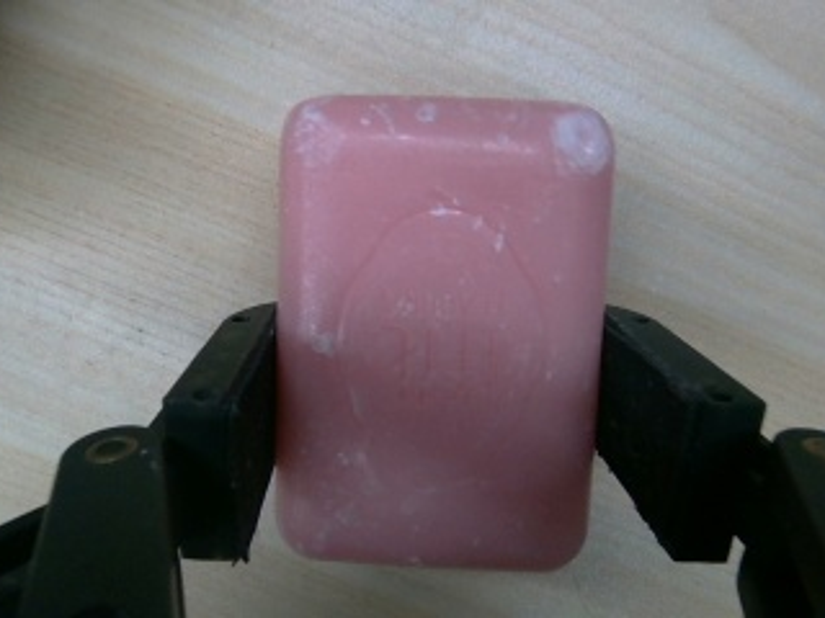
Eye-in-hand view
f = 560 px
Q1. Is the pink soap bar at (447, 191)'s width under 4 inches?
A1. Yes.

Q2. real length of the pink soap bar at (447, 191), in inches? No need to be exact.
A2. 3 inches.

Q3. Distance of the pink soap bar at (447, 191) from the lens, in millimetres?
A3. 76 millimetres.

